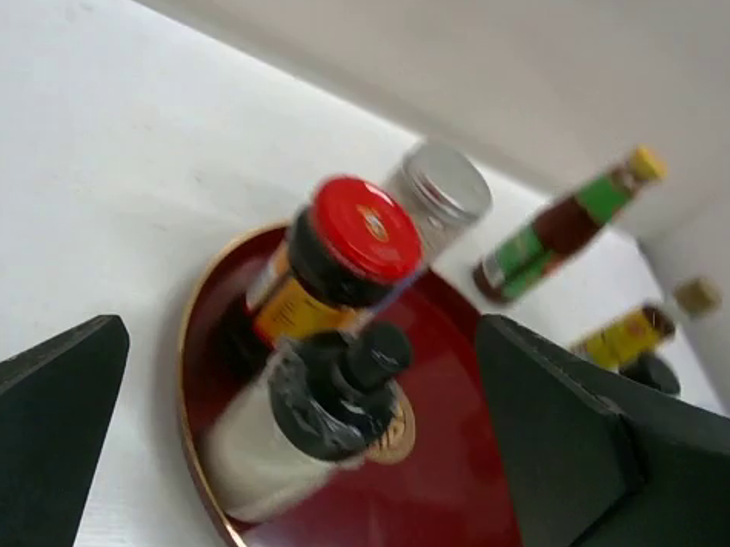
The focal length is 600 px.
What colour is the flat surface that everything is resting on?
White
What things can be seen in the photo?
A round dark red tray holding a red-lidded jar, a silver-lidded container and a black-topped bottle, with more bottles behind it and dark gripper fingers at the edges.
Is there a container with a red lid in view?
Yes, there is
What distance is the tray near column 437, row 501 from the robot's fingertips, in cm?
about 29.7 cm
